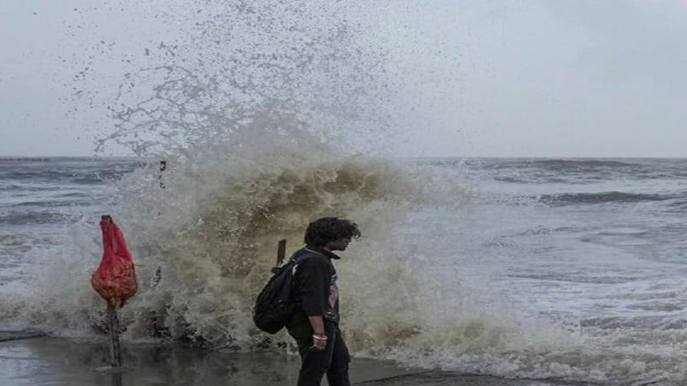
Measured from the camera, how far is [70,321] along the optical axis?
11.1 meters

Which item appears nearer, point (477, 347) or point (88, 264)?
point (477, 347)

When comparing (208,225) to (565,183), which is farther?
(565,183)

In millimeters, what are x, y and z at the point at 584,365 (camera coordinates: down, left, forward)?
(1376, -1922, 8010)

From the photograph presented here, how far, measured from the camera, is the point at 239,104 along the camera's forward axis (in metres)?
11.1

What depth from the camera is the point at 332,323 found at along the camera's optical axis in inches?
246

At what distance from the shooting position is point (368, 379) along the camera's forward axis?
789 centimetres

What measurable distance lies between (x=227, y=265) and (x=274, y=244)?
0.55m

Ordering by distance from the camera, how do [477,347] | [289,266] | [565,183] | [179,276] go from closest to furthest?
[289,266] → [477,347] → [179,276] → [565,183]

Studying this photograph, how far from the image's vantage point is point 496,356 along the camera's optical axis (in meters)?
8.46

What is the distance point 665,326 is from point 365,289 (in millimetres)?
2952

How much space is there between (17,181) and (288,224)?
120 ft

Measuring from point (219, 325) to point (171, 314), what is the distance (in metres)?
0.59

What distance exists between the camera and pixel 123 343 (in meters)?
10.1

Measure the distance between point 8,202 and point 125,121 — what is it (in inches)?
878

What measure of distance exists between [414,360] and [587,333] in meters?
1.91

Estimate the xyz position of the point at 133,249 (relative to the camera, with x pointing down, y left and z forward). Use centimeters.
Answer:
(60, 222, 1072)

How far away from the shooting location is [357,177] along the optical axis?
10945mm

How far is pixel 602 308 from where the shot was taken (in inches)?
435

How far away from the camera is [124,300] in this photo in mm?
8701

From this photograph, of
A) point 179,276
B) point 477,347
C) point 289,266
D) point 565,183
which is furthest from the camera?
point 565,183

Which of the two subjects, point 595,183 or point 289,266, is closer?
point 289,266

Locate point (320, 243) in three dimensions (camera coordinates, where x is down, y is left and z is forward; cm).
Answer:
(31, 14, 620)
